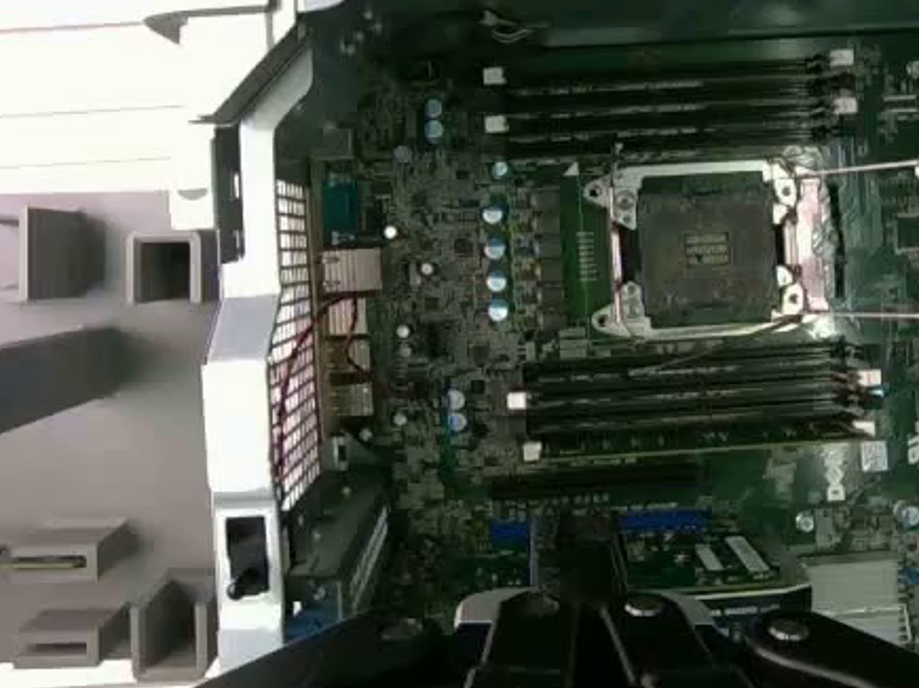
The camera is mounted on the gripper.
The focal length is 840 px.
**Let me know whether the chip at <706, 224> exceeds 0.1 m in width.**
No.

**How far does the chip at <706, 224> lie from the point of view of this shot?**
The camera is separated from the chip at <706, 224> by 0.362 m.

